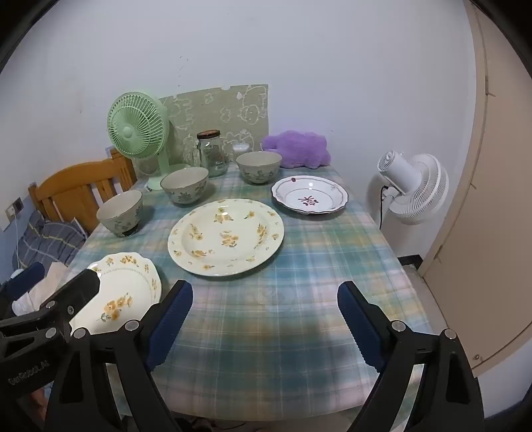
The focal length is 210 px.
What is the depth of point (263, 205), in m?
0.406
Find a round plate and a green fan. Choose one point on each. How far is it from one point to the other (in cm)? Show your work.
Round plate: at (224, 237), depth ≈ 37.6 cm
Green fan: at (137, 119), depth ≈ 39.6 cm
Difference across the image ≈ 38.8 cm
Depth difference = 39.6 - 37.6 = 2.0 cm
Distance = √(difference across the image² + depth difference²) = √(38.8² + 2.0²) = 38.9 cm
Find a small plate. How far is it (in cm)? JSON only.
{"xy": [305, 194], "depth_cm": 49.3}
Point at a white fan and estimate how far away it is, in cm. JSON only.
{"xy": [420, 180], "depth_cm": 54.3}
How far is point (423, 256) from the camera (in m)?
1.071
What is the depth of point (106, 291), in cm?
26.5
